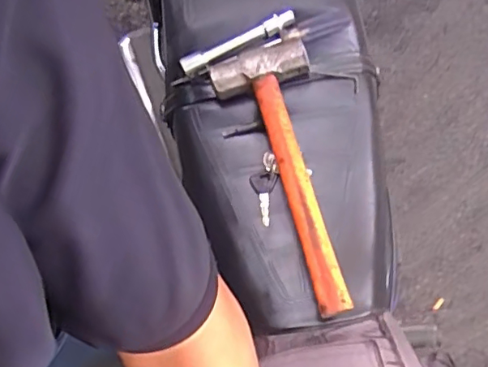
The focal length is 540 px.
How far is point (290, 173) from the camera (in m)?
0.58
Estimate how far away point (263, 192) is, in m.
0.64
